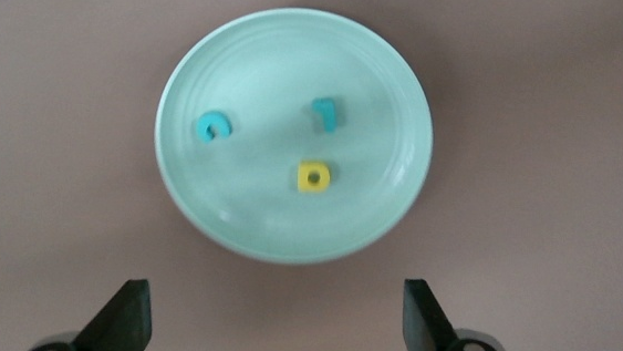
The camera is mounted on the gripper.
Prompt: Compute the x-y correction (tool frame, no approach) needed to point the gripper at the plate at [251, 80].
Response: Left 0.028 m, up 0.083 m.

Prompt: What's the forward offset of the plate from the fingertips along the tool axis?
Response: About 0.152 m.

